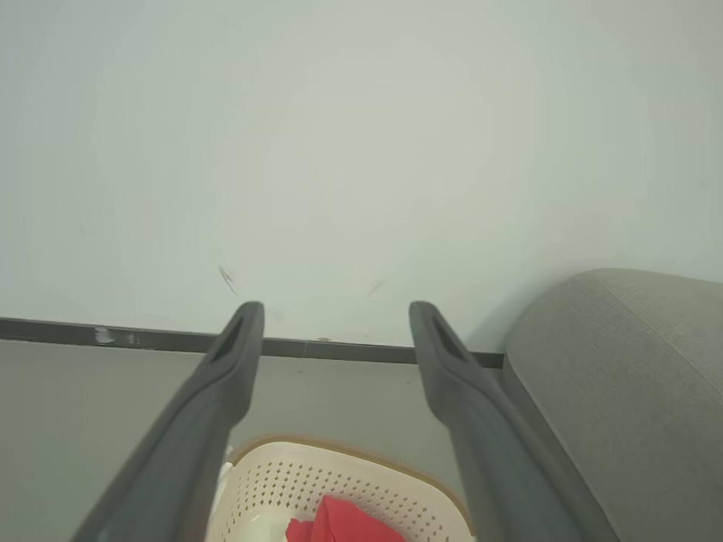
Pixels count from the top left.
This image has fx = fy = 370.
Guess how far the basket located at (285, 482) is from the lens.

0.442 m.

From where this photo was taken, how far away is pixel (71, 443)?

0.454 m.

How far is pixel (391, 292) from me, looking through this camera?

0.653 m.

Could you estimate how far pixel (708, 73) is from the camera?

0.486 m.

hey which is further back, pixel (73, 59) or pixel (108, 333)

Pixel (108, 333).

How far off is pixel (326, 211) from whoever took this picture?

0.527 m.

